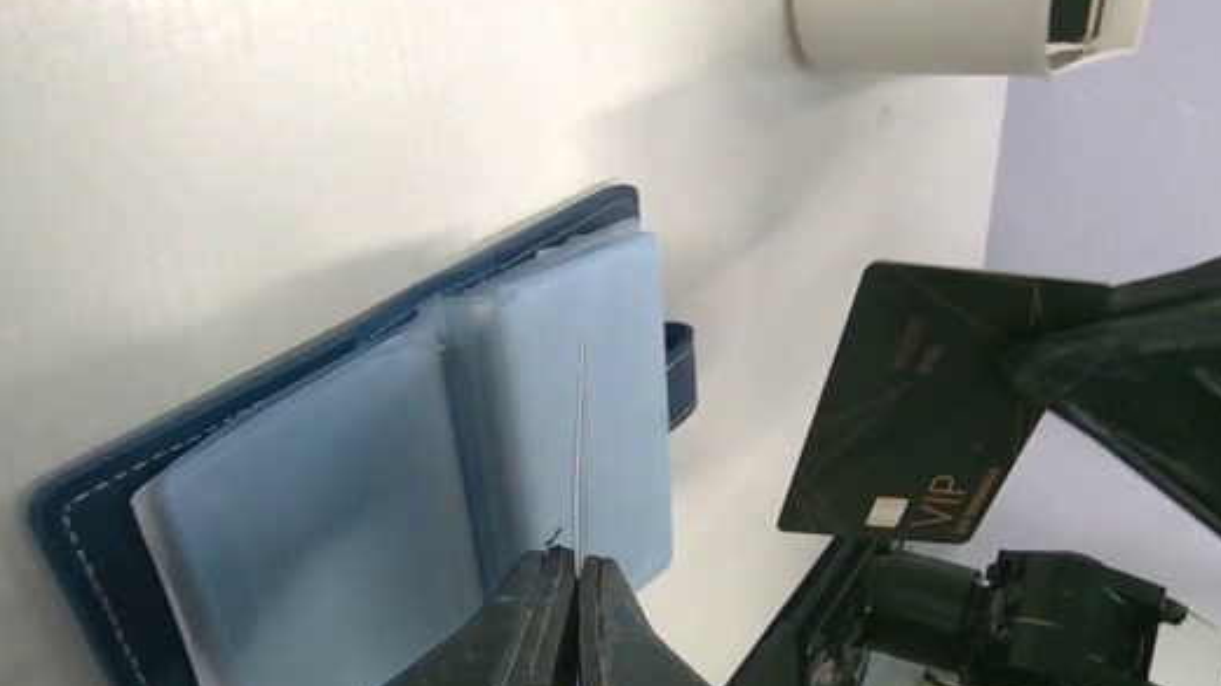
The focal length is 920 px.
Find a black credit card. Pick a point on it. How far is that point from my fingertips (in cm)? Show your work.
Where the fingertips would meet: pixel (570, 562), depth ≈ 15.0 cm
Black credit card: pixel (919, 431), depth ≈ 21.6 cm
Ahead = object depth - fingertip depth = 21.6 - 15.0 = 6.6 cm
Right of the fingertips ≈ 8.1 cm
Down from the fingertips ≈ -2.3 cm
Total distance = √(ahead² + right² + down²) = √(6.6² + 8.1² + (-2.3)²) = 10.7 cm
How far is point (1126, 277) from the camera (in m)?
0.68
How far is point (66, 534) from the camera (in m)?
0.13
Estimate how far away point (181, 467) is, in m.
0.14
